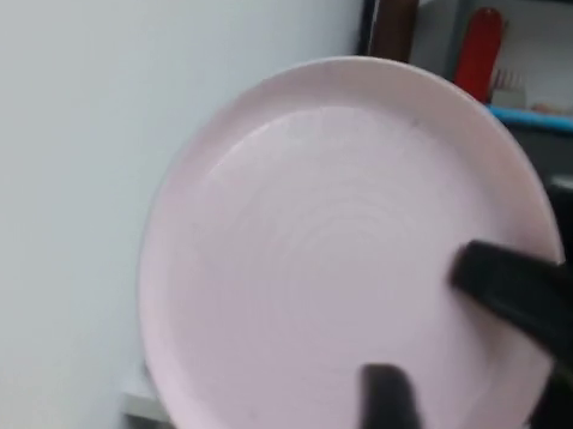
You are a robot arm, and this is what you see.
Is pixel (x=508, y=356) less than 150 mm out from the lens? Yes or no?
no
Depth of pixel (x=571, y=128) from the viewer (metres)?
1.81 m
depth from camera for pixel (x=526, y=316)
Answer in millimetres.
293 mm
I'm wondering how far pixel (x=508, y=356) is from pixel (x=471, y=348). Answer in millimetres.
15 mm
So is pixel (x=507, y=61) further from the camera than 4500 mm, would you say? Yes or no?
no
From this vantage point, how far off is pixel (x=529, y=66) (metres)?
1.90 m
